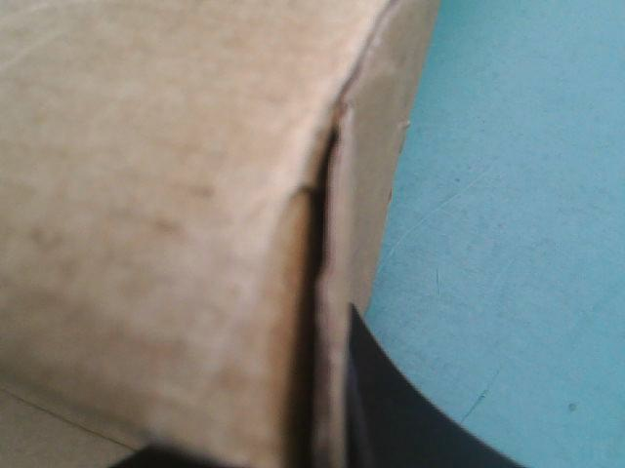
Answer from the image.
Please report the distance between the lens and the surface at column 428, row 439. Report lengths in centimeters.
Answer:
Estimated at 6.6 cm.
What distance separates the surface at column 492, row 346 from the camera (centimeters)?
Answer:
Around 22.0 cm.
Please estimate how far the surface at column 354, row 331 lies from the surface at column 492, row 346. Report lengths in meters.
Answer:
0.143 m or so.
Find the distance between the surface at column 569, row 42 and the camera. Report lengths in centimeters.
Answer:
Maybe 27.7 cm.
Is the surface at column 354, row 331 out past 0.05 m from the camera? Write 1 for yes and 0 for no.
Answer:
1
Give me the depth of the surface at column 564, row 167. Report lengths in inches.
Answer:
Maybe 9.8 in.
